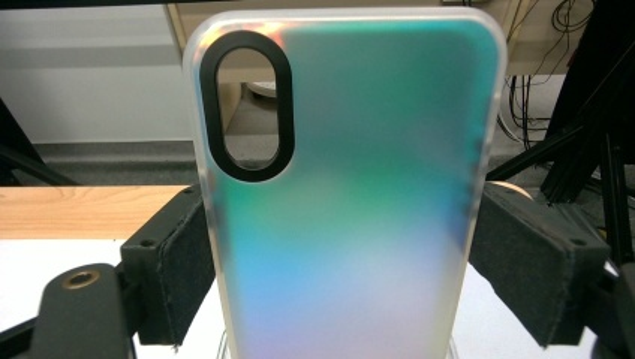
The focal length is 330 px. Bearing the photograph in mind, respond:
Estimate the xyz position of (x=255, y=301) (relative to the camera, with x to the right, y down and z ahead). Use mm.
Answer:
(-16, 33, 87)

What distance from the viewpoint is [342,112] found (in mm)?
68

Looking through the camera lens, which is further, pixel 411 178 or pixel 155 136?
pixel 155 136

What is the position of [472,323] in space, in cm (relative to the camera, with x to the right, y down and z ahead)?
(10.3, 9.6, 21.4)

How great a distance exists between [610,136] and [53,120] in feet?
6.781

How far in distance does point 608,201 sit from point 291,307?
1223 millimetres

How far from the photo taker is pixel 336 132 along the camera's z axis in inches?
2.72

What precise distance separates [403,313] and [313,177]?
1.87 inches

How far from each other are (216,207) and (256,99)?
1.926 meters

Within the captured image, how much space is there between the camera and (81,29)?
3.771 feet

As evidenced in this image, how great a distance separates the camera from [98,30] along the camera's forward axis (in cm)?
115.0

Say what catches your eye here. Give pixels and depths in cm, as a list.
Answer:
- phone case (352, 195): 7.6 cm

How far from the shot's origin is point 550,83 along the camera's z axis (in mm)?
1254

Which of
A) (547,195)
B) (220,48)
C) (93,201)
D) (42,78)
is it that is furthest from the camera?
(42,78)

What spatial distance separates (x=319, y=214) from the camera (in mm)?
78

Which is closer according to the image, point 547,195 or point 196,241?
point 196,241

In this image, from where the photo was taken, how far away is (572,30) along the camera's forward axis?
1.106 metres

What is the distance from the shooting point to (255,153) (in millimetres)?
1490
